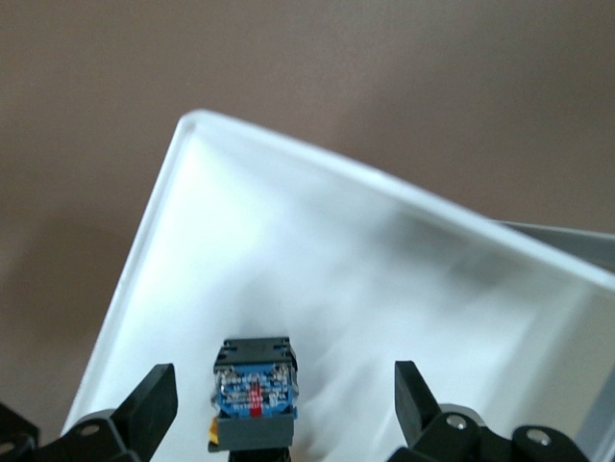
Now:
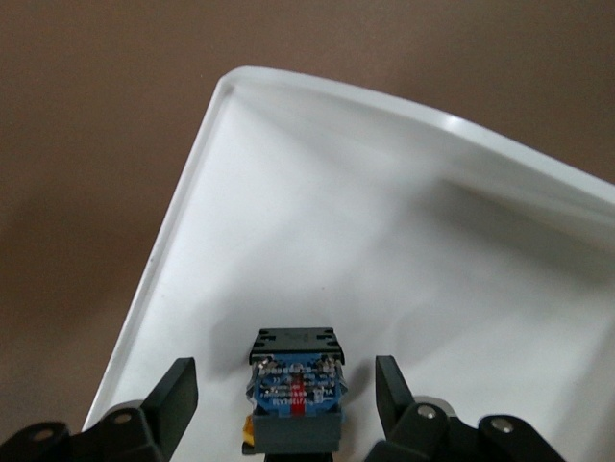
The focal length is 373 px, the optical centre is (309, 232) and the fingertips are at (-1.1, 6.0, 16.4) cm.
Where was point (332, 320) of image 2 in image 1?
[289, 329]
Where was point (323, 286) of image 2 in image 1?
[283, 301]
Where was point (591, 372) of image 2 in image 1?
[513, 364]
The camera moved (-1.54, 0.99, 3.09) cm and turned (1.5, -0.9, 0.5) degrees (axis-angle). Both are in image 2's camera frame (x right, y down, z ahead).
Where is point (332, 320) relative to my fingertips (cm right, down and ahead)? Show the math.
In image 1: (289, 329)
Lens distortion: small
Without the rotation = (289, 329) rotated by (-1.5, 0.9, -0.5) degrees = (296, 340)
Parallax in x = 296 - 332 = -36 px
Pixels from centre = 296 - 309 = -13 px
Depth = (focal length * move right - pixels from centre * move ahead) / parallax = (373 * (-1.54) - (-13) * 3.09) / (-36) = (-574.42 - (-40.17)) / (-36) = -534.25 / (-36) = 14.8 cm
Right of the camera = (x - centre x) * depth / focal length = (332 - 309) * 14.8 / 373 = 0.9 cm
Down from the camera = (y - centre y) * depth / focal length = (320 - 232) * 14.8 / 373 = 3.5 cm
Offset = (right, down, depth) - fingertips = (0.9, 3.5, 14.8) - (-1.1, 6.0, 16.4) = (2.0, -2.5, -1.6) cm
Between the fingers? no
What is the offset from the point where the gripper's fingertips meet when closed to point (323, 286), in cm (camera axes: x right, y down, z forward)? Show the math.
In image 1: (283, 301)
Lens distortion: small
Without the rotation = (283, 301) rotated by (-1.5, 0.9, -0.5) degrees = (289, 311)
Parallax in x = 289 - 323 = -34 px
Pixels from centre = 289 - 309 = -20 px
Depth = (focal length * move right - pixels from centre * move ahead) / parallax = (373 * (-1.54) - (-20) * 3.09) / (-34) = (-574.42 - (-61.8)) / (-34) = -512.62 / (-34) = 15.1 cm
Right of the camera = (x - centre x) * depth / focal length = (323 - 309) * 15.1 / 373 = 0.6 cm
Down from the camera = (y - centre y) * depth / focal length = (286 - 232) * 15.1 / 373 = 2.2 cm
Offset = (right, down, depth) - fingertips = (0.6, 2.2, 15.1) - (-1.1, 6.0, 16.4) = (1.7, -3.8, -1.3) cm
Between the fingers? no
